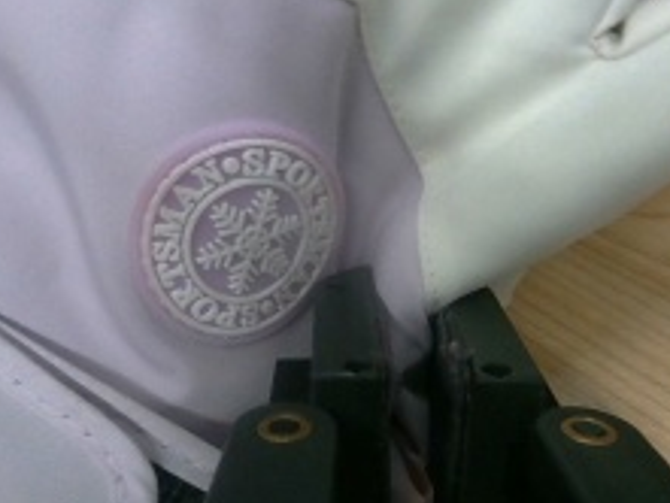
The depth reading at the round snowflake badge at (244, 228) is 8.6 centimeters.
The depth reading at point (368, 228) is 9.6 centimeters.
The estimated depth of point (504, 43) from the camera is 9.3 centimeters.
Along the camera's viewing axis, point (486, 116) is 9.4 centimeters out.
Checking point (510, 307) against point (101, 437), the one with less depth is point (101, 437).
